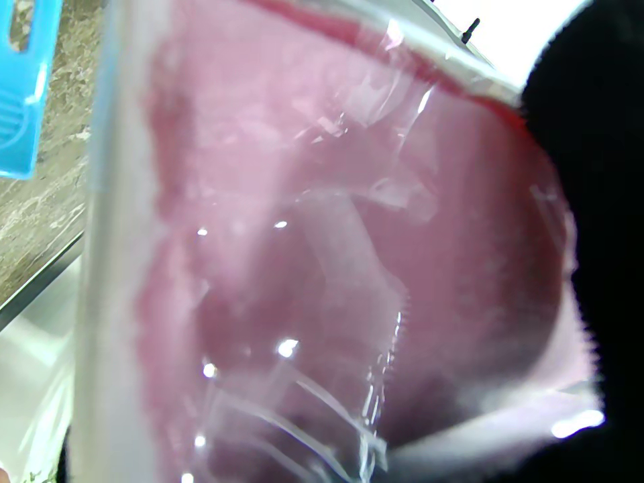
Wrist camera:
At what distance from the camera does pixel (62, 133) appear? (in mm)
268 mm.
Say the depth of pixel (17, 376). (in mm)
462 mm.
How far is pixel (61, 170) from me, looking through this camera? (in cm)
31 cm.
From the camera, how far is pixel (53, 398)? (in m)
0.47 m.
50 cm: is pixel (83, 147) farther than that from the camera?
No.
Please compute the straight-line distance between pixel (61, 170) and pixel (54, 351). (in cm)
31 cm.
